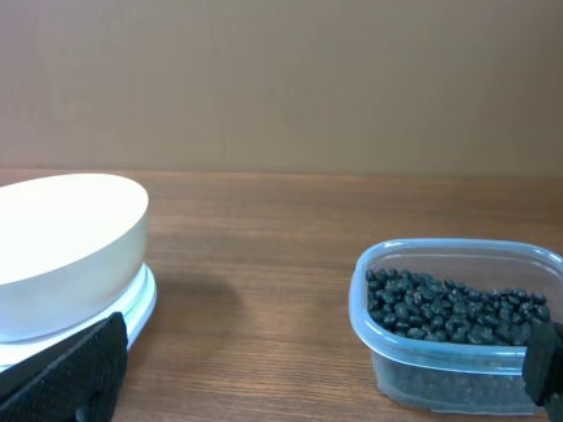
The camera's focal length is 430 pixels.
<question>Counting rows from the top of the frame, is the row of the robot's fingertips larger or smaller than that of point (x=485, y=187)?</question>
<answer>larger</answer>
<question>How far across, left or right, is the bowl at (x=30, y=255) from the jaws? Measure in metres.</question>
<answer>left: 0.271</answer>
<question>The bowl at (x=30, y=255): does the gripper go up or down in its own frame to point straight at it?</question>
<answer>down</answer>
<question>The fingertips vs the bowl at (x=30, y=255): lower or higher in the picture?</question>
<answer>lower</answer>
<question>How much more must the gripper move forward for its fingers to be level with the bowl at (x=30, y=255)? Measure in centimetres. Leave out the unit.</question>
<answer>24.0</answer>
